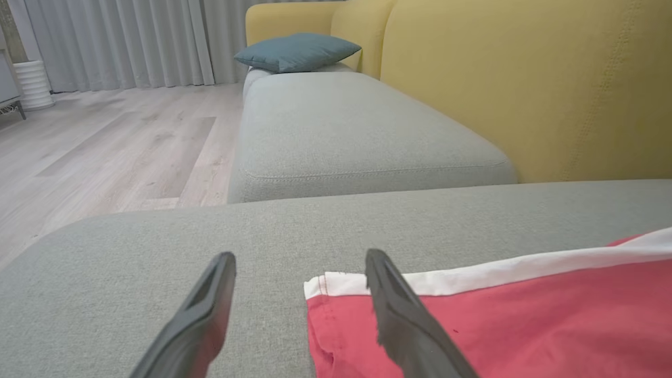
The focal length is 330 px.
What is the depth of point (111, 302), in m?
0.275
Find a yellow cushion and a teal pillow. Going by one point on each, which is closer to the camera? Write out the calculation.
Yellow cushion: pixel (573, 63), depth ≈ 53.8 cm
Teal pillow: pixel (300, 53), depth ≈ 152.3 cm
Comparison: 53.8 < 152.3
Closer to the camera: yellow cushion
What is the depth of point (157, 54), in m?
3.264
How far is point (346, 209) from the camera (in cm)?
39.6
